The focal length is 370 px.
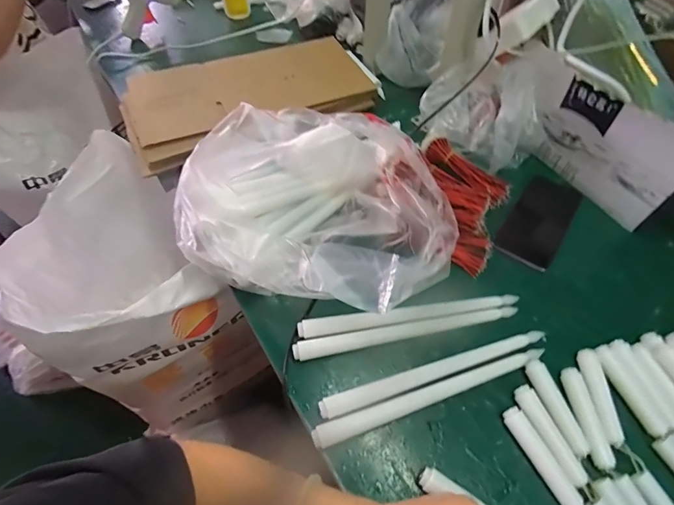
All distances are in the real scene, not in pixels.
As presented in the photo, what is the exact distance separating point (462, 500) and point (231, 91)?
0.68m

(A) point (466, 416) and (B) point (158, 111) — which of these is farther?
(B) point (158, 111)

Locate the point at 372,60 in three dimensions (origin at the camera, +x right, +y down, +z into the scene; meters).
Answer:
(0.065, -0.349, 0.692)

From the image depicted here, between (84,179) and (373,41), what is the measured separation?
53.9 cm

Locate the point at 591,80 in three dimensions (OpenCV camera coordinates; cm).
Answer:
(30.4, -20.4, 45.1)

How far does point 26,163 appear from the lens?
91.9 cm

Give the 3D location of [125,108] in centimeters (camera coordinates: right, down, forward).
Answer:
(-34.8, -23.5, 62.1)

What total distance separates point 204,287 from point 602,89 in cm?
55.1

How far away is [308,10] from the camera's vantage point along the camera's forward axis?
758 millimetres

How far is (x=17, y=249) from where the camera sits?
462 millimetres

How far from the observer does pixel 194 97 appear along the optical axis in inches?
25.84

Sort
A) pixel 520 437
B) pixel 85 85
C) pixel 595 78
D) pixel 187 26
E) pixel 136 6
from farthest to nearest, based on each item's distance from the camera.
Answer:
pixel 85 85 > pixel 187 26 > pixel 136 6 > pixel 595 78 > pixel 520 437

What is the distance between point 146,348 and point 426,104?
1.855 ft

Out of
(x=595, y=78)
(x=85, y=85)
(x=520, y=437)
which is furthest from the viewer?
(x=85, y=85)

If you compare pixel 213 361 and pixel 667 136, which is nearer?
pixel 667 136

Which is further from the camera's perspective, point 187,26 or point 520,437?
point 187,26

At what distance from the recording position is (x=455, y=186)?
50.3cm

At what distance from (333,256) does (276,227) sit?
0.415ft

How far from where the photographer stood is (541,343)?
1.327 feet

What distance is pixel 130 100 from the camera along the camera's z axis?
24.48 inches

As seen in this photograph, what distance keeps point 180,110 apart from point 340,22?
15.24 inches

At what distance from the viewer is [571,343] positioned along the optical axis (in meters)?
0.40

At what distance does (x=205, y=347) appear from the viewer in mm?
719
